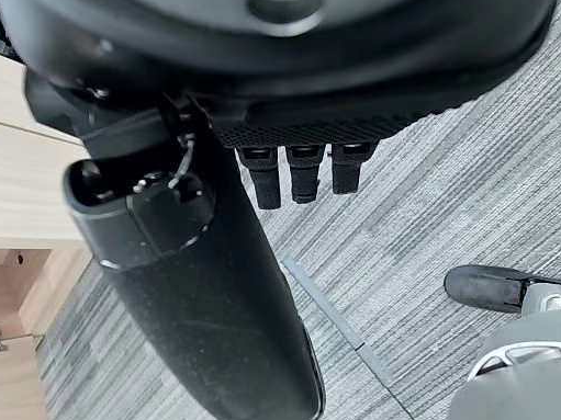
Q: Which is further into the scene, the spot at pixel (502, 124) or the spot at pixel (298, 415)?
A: spot at pixel (502, 124)
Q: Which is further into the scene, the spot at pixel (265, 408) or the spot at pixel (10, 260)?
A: spot at pixel (10, 260)
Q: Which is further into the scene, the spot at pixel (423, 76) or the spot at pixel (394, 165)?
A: spot at pixel (394, 165)
